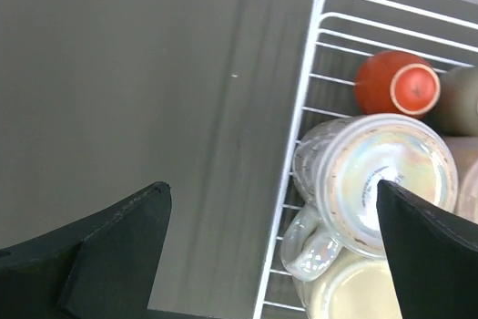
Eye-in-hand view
If a spotlight crossed the photo starting at the left edge, would it light the rack at [371, 8] before or after lighting the centre?
Answer:
After
Reading the picture as a north-up map, is the handle at [310, 250] further south than the red-orange cup at [395, 81]?
Answer:
Yes
For the red-orange cup at [395, 81] to come late in a sideways sweep across the picture, which side should the sweep start on, left or right?
Answer:
Left
Do you disagree or agree: the gripper isn't to the left of the red-orange cup at [395, 81] in the wrist camera image.
Answer:
Disagree
